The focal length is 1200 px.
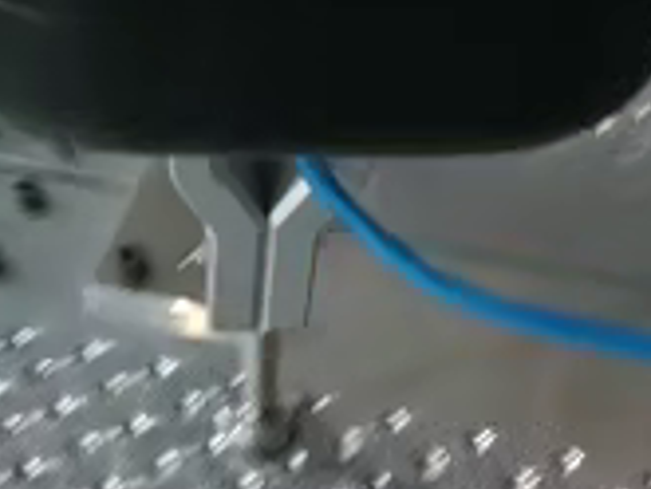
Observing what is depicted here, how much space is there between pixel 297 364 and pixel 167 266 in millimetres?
47

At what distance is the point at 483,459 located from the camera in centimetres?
29.1

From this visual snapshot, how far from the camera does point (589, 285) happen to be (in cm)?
33.9

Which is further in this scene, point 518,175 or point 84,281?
point 518,175

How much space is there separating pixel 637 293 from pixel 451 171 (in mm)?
69

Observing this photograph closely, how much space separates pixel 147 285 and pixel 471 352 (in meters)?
0.087

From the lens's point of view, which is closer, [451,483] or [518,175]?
[451,483]

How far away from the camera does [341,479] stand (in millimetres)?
284

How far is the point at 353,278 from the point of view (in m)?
0.336

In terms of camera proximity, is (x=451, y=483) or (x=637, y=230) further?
(x=637, y=230)

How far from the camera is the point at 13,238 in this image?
1.118 feet

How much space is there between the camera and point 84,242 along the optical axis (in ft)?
1.119

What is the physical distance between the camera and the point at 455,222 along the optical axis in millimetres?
357

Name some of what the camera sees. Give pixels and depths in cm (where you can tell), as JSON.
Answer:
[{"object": "thin post", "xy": [270, 388], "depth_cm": 28.2}, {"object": "blue cable", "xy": [601, 341]}]

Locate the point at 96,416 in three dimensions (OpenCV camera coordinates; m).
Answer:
(-0.057, 0.043, 0.294)

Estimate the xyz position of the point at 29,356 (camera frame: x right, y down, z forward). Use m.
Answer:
(-0.077, 0.030, 0.307)

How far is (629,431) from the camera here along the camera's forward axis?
301 millimetres

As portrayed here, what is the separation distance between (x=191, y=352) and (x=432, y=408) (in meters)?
0.062
